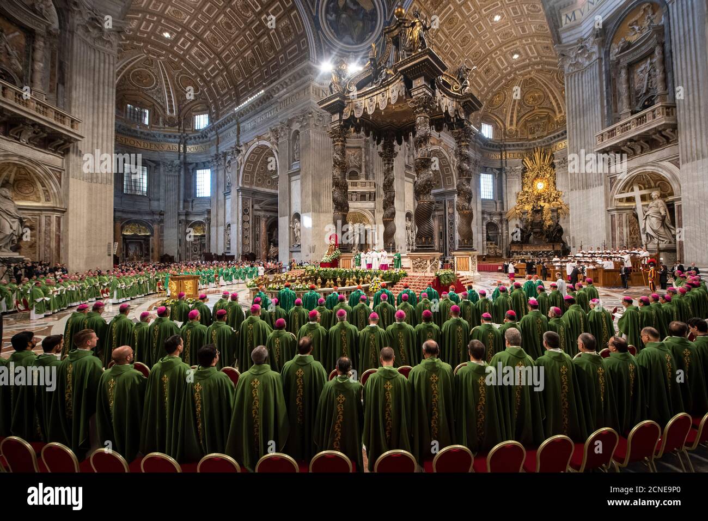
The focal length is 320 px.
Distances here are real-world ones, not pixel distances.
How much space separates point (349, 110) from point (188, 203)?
24332 millimetres

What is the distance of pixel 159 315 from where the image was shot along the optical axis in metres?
4.94

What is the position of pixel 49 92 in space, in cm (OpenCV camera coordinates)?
(-1360, -750, 1409)

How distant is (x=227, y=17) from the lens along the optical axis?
22.8 meters

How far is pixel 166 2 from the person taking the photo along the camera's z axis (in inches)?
861

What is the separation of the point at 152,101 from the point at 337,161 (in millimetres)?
27017

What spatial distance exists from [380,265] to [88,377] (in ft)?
34.2

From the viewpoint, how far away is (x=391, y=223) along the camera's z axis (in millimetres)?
14188

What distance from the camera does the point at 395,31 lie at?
495 inches

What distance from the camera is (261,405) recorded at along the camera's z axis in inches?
98.0

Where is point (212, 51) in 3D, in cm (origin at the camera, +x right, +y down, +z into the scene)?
(-1153, -1697, 2564)

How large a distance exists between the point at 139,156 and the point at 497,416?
3671cm

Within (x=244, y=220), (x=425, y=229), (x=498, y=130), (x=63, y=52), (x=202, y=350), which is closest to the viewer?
(x=202, y=350)

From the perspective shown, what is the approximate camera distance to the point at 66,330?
512 cm

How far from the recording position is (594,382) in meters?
2.76

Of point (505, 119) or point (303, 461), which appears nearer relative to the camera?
point (303, 461)

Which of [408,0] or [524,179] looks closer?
[408,0]

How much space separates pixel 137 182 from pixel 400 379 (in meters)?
36.2

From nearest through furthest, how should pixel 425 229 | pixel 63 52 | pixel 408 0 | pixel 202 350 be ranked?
pixel 202 350 < pixel 425 229 < pixel 63 52 < pixel 408 0

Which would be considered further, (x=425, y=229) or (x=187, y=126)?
(x=187, y=126)

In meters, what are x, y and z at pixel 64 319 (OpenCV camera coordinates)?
(-7.89, 1.61, 8.60)

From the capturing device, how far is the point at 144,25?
23.3 metres

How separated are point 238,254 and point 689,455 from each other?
88.7 feet
